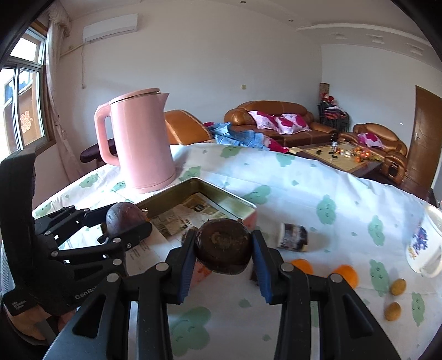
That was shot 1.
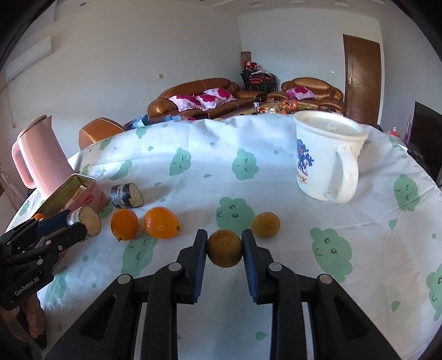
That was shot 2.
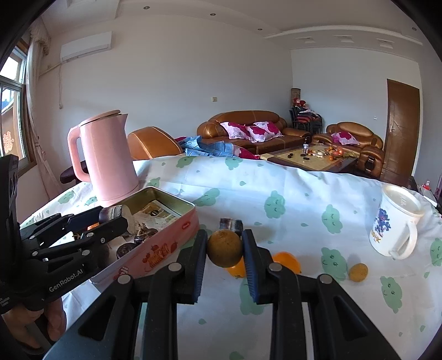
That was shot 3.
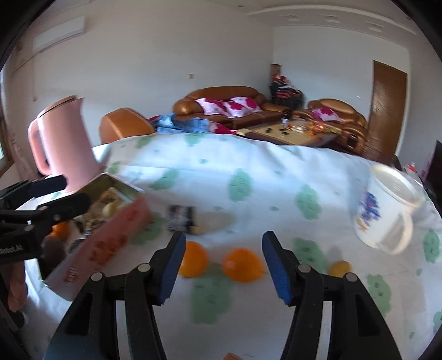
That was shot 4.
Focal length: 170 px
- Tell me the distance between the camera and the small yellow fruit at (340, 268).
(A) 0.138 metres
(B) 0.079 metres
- A
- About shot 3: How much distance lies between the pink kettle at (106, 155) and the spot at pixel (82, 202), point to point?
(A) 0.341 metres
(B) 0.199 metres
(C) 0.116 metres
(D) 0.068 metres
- B
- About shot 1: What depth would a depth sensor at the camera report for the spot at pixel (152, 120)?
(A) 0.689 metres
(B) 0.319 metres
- B
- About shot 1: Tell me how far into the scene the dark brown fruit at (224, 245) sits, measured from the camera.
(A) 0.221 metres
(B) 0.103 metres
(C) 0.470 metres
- B
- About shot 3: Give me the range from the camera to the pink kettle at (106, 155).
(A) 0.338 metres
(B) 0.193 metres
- A
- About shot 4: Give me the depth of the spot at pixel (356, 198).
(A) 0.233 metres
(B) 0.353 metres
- A
